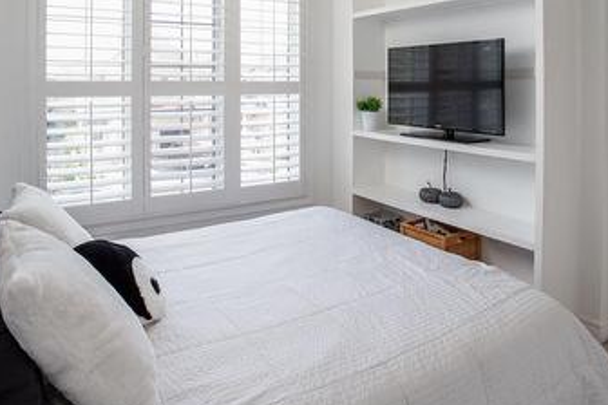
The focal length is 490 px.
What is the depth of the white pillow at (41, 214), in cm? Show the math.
Endpoints: (8, 203), (92, 239)
Actual size ≈ 29.1 cm
Size in the image = sqrt((92 - 8)^2 + (239 - 203)^2) = 91 px
Distance from the camera = focal length * actual size / size in the image = 490 * 29.1 / 91 = 156.7 cm
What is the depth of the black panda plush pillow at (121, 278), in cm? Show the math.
Endpoints: (87, 241), (161, 320)
Actual size ≈ 31.5 cm
Size in the image = sqrt((161 - 87)^2 + (320 - 241)^2) = 108 px
Distance from the camera = focal length * actual size / size in the image = 490 * 31.5 / 108 = 142.9 cm
